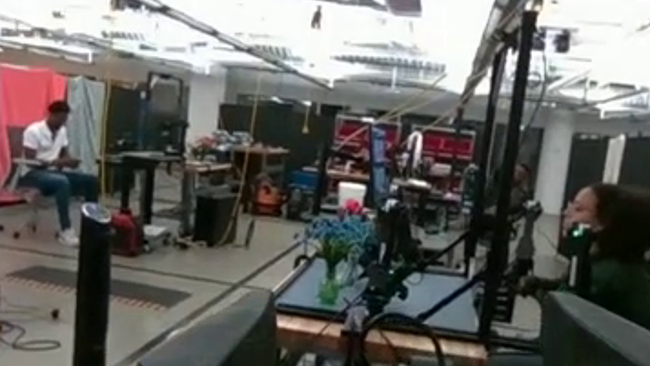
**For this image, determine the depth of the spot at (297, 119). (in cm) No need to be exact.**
624

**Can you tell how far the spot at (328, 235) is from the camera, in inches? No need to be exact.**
83

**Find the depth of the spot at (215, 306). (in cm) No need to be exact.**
447

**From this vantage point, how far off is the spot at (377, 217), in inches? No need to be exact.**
78

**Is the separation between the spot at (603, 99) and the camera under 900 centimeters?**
Yes

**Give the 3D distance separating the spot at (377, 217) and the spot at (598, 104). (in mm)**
3975

